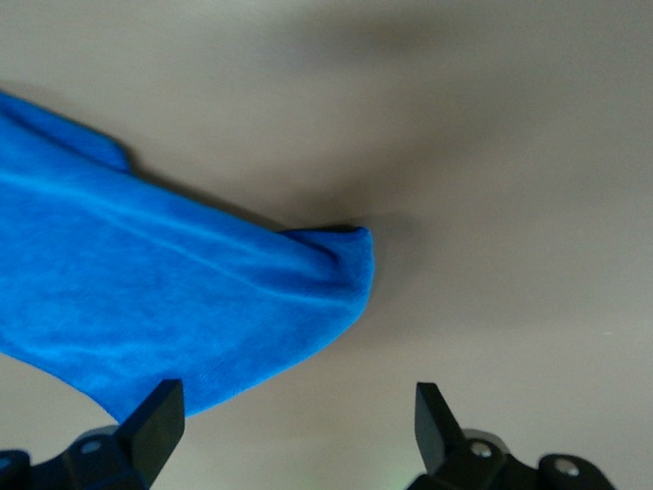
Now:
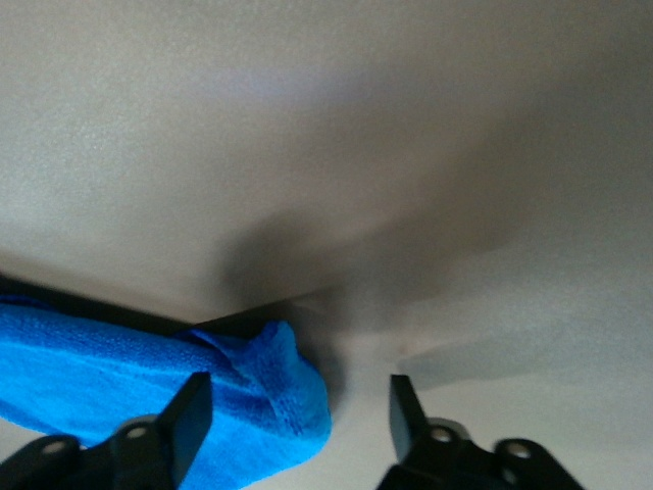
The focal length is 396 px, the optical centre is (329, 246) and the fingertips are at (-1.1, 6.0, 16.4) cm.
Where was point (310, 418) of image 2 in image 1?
[368, 281]
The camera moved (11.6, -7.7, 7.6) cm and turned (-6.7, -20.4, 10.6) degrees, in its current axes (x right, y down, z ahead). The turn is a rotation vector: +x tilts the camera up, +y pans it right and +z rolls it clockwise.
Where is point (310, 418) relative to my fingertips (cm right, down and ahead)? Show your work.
Same point in image 1: (368, 281)
Lens distortion: small
Without the rotation = (368, 281) rotated by (6.7, 20.4, -10.6) degrees = (524, 213)
Shift in x = 524 − 310 = 214 px
Pixels from centre = 524 − 329 = 195 px
Depth = (focal length × move right − pixels from centre × move ahead) / shift = (396 × 11.6 − 195 × 7.6) / 214 = (4593.6 − 1482) / 214 = 3111.6 / 214 = 14.5 cm
Right of the camera = (x − centre x) × depth / focal length = (310 − 329) × 14.5 / 396 = -0.7 cm
Down from the camera = (y − centre y) × depth / focal length = (418 − 246) × 14.5 / 396 = 6.3 cm
Offset = (right, down, depth) − fingertips = (-0.7, 6.3, 14.5) − (-1.1, 6.0, 16.4) = (0.4, 0.3, -1.9) cm
Between the fingers? yes
